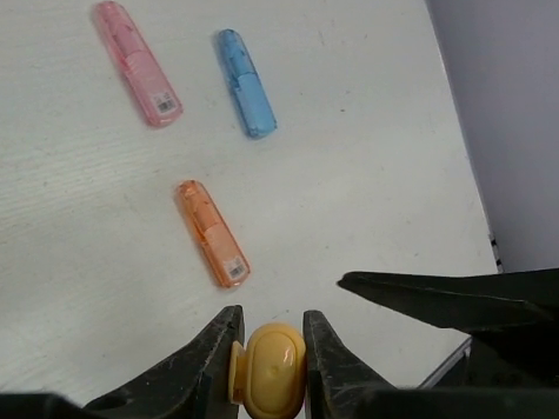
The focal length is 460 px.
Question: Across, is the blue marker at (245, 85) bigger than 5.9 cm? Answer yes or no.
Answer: no

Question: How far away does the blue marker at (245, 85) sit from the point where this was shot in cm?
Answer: 36.3

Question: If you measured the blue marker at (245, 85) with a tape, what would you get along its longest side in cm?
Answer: 8.5

